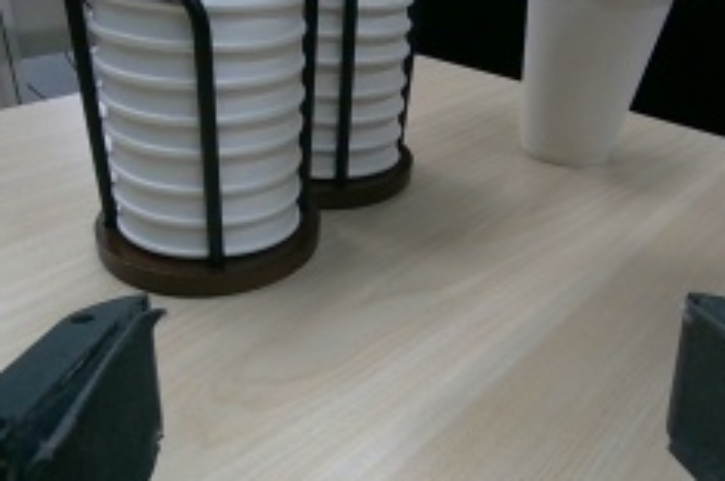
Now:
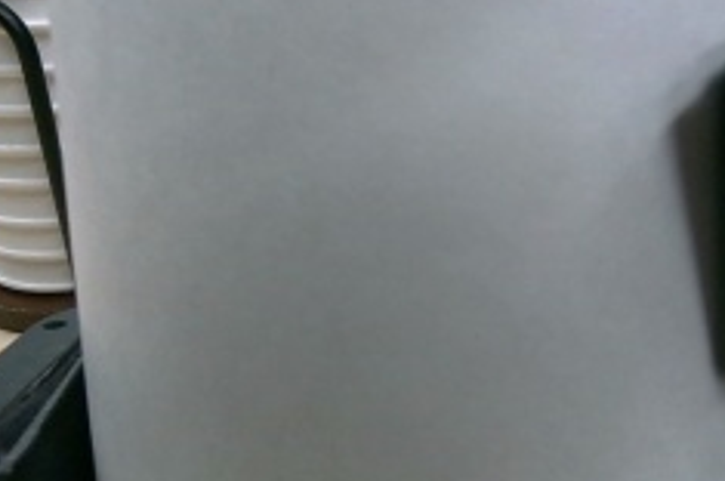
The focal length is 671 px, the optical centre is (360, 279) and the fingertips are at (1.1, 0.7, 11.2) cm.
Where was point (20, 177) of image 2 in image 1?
[175, 146]
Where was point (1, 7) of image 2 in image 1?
out of view
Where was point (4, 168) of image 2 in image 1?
[162, 136]
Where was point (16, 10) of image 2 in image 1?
out of view
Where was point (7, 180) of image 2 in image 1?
[163, 148]
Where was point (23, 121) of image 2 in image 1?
[186, 94]
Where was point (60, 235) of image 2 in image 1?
[204, 204]
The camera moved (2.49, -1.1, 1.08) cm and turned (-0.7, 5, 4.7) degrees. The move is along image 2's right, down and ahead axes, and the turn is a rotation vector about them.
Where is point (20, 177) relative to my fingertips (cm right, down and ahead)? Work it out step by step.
Match in image 1: (175, 146)
Lens distortion: small
With the camera's turn undone = (175, 146) rotated by (0.7, -5, -4.7) degrees = (99, 152)
Disparity in x = 99 − 20 = 79 px
Pixels from centre = 99 − 360 = -261 px
Depth = (focal length × move right − pixels from centre × move ahead) ÷ disparity = (671 × 2.49 − (-261) × 1.08) ÷ 79 = (1670.79 − (-281.88)) ÷ 79 = 1952.67 ÷ 79 = 24.7 cm
Right of the camera = (x − centre x) × depth ÷ focal length = (20 − 360) × 24.7 ÷ 671 = -12.5 cm
Down from the camera = (y − centre y) × depth ÷ focal length = (177 − 279) × 24.7 ÷ 671 = -3.8 cm
From the fingertips = (right, down, depth) − fingertips = (-12.5, -3.8, 24.7) − (1.1, 0.7, 11.2) = (-13.6, -4.5, 13.5) cm
Would the fingertips close on that exact spot? no
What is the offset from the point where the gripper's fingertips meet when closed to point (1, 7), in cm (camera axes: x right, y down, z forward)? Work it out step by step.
Match in image 1: out of view, so can't triangulate
Depth ≈ 20.7 cm
Right of the camera ≈ -11.2 cm
Down from the camera ≈ -8.5 cm
From the fingertips = (right, down, depth) − fingertips = (-11.2, -8.5, 20.7) − (1.1, 0.7, 11.2) = (-12.3, -9.2, 9.5) cm
Would the fingertips close on that exact spot? no
